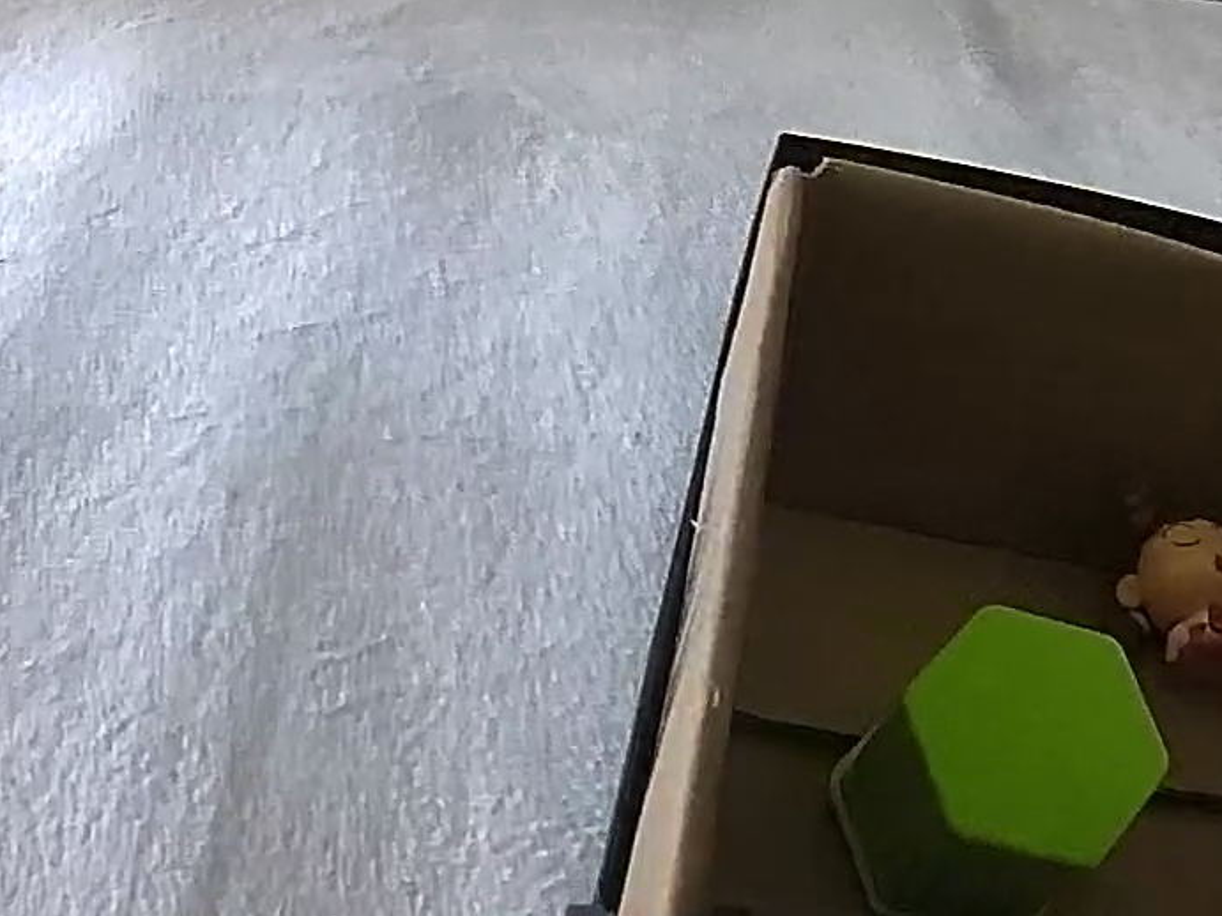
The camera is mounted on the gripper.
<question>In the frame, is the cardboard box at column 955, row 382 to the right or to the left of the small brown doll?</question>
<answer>Left</answer>
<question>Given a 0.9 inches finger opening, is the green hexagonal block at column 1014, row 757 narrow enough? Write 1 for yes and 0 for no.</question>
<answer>0</answer>
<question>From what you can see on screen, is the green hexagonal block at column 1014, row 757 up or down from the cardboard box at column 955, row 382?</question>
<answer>Down</answer>
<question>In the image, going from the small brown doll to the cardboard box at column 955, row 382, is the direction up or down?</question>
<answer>Up</answer>
